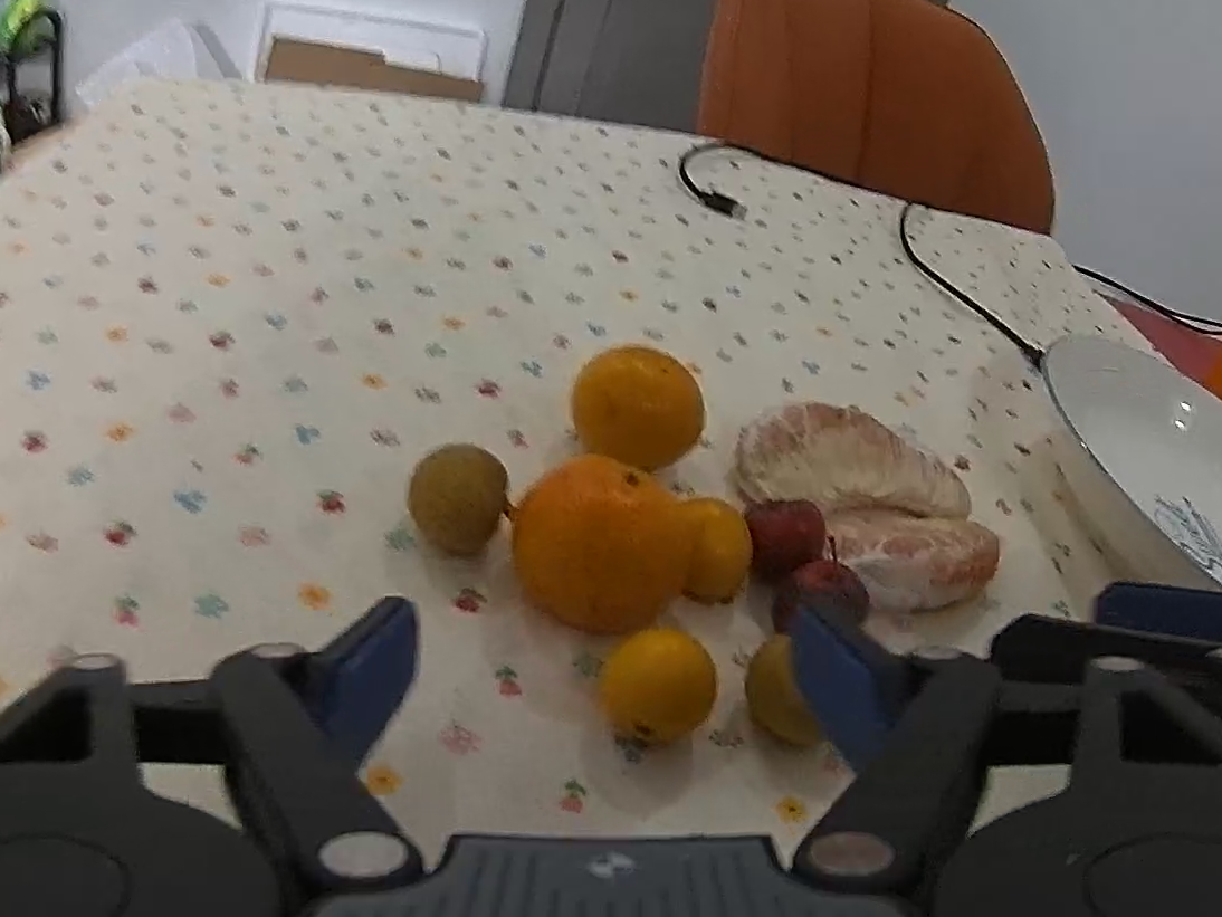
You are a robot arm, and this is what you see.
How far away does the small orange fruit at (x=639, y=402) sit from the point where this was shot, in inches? 9.3
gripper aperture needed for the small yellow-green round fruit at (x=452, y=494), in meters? 0.024
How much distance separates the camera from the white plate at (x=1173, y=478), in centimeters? 34.5
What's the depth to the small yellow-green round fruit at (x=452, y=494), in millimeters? 197
